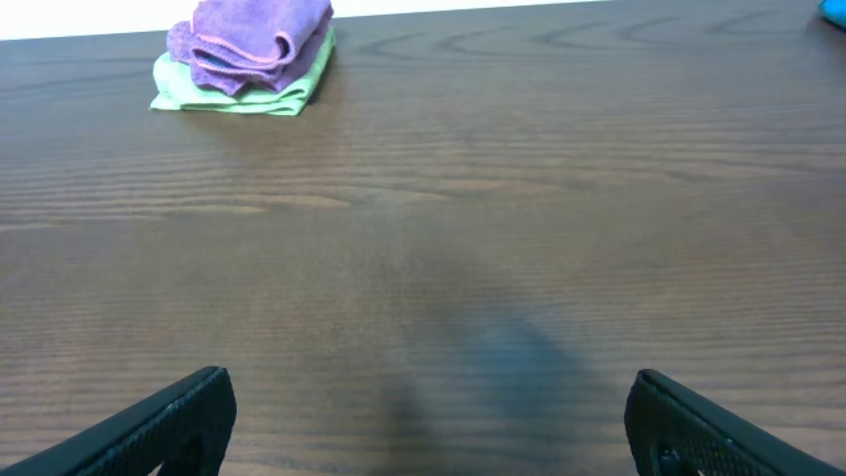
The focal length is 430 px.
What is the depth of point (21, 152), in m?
0.375
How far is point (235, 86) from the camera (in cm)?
38.0
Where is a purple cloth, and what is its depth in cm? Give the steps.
Pixel: (262, 28)
Edges: (192, 33), (312, 33)
Size in pixels = 312 - 192 = 120 px
True size: about 9.9 cm
Distance from the camera = focal length * true size / size in pixels = 430 * 9.9 / 120 = 35.5 cm
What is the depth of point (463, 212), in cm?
30.7
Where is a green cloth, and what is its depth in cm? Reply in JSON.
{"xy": [180, 94], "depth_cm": 39.9}
